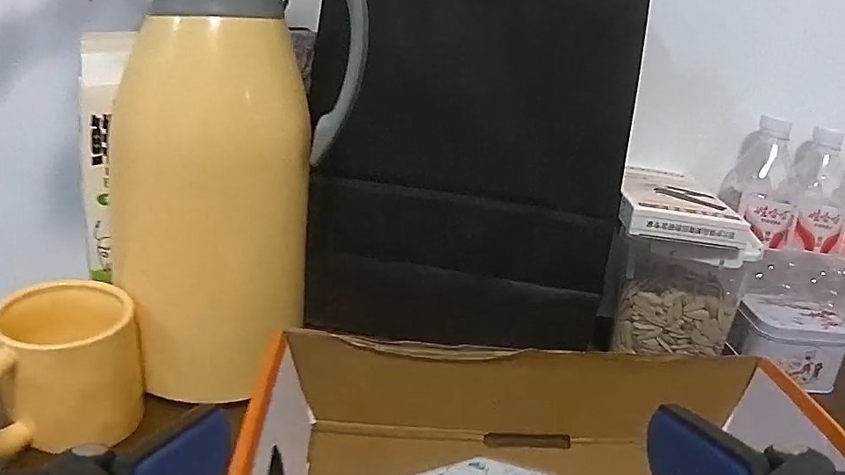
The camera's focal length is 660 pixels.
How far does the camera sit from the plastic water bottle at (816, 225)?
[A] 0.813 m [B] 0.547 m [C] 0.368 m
[B] 0.547 m
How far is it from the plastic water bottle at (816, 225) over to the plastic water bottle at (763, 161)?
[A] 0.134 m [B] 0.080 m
[B] 0.080 m
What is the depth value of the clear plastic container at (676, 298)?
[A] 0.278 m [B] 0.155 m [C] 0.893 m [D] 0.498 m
[D] 0.498 m
